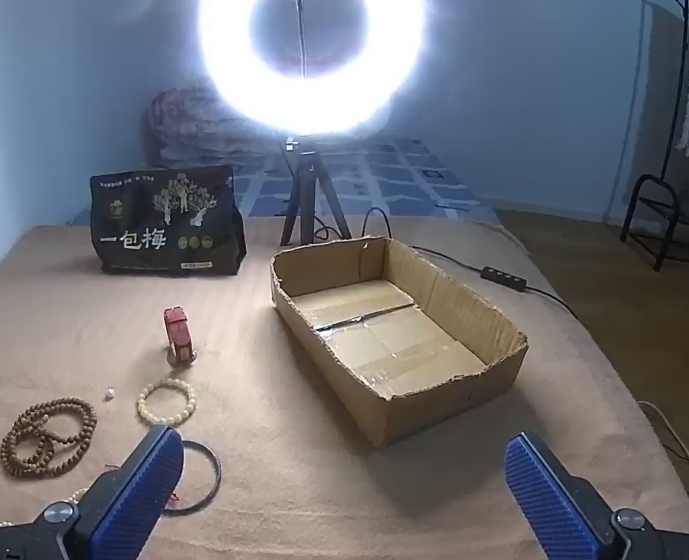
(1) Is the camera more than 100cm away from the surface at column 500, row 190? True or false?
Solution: True.
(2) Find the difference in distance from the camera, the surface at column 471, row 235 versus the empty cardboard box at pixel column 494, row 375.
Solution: 40.0cm.
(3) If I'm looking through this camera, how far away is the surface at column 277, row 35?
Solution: 45.0cm.
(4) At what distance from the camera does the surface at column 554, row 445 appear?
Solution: 31.3cm.
